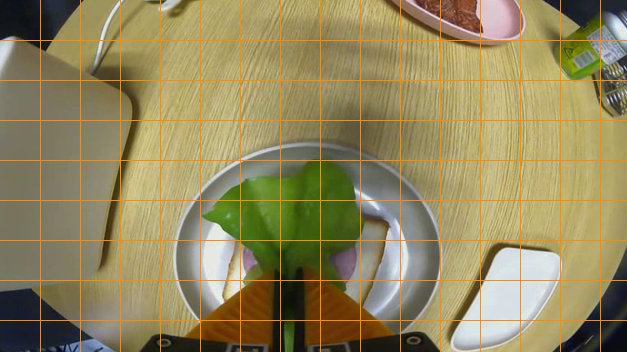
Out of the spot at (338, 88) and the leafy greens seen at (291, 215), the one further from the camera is the spot at (338, 88).
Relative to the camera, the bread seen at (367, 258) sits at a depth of 18.9 cm.
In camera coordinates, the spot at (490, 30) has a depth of 22.2 cm.
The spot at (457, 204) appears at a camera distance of 21.2 cm.
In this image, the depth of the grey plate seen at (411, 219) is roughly 19.5 cm.
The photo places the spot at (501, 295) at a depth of 19.9 cm.
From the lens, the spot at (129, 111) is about 20.7 cm away.
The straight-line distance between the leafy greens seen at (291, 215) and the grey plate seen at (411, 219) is 9.7 cm.
